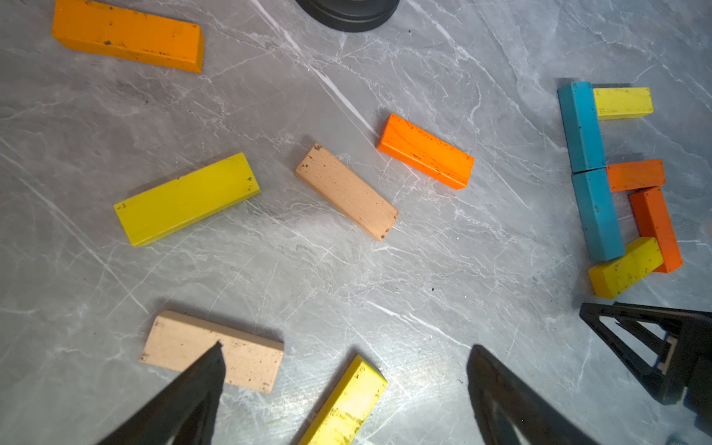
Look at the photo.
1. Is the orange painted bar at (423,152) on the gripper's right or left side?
right
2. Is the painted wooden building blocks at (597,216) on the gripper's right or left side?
right
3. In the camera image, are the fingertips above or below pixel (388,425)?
above
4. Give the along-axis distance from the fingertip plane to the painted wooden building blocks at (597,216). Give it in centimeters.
17.2
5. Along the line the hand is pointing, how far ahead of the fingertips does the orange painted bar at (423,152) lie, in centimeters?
15.9
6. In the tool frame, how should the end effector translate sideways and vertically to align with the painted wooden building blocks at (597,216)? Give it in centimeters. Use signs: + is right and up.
26.2, -2.8
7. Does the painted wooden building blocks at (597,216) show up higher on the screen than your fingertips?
yes
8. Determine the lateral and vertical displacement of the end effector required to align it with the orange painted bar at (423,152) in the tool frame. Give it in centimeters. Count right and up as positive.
6.6, 3.7
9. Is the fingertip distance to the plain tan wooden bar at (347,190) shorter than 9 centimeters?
no
